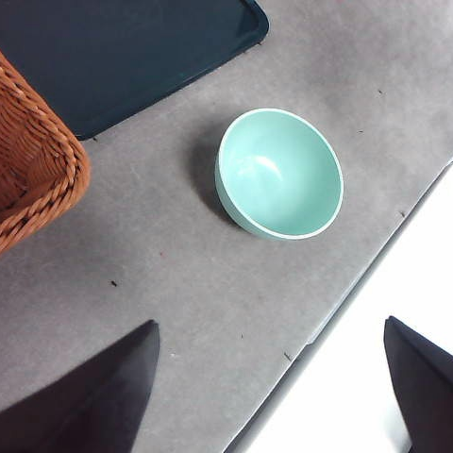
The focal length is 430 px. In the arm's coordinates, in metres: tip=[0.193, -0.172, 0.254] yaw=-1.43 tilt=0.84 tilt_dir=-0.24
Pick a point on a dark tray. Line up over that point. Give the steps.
Dark tray: pixel (101, 58)
Spot straight below the gripper: (155, 380)
Offset right in the image ≈ -0.076 m
Offset up in the image ≈ 0.263 m
Image right, in the arm's axes = (cos(yaw), sin(yaw)) = (cos(-1.43), sin(-1.43)) = (0.140, -0.990)
Image up, in the arm's axes = (-sin(yaw), cos(yaw)) = (0.990, 0.140)
Move = offset right × image right + offset up × image up = -0.076 × (0.140, -0.990) + 0.263 × (0.990, 0.140) = (0.250, 0.112) m
New position = tip + move = (0.193, -0.172) + (0.250, 0.112) = (0.443, -0.060) m
Distance to move = √(0.250² + 0.112²) = 0.274 m
Lined up before the move (within 0.02 m)? 0.274 ≥ 0.02, so no
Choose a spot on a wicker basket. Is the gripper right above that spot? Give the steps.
Wicker basket: pixel (25, 162)
Spot straight below the gripper: (155, 380)
Offset right in the image ≈ -0.109 m
Offset up in the image ≈ 0.141 m
Image right, in the arm's axes = (cos(yaw), sin(yaw)) = (cos(-1.43), sin(-1.43)) = (0.140, -0.990)
Image up, in the arm's axes = (-sin(yaw), cos(yaw)) = (0.990, 0.140)
Move = offset right × image right + offset up × image up = -0.109 × (0.140, -0.990) + 0.141 × (0.990, 0.140) = (0.124, 0.128) m
New position = tip + move = (0.193, -0.172) + (0.124, 0.128) = (0.317, -0.044) m
Distance to move = √(0.124² + 0.128²) = 0.178 m
Lined up (within 0.02 m)? 0.178 ≥ 0.02, so no
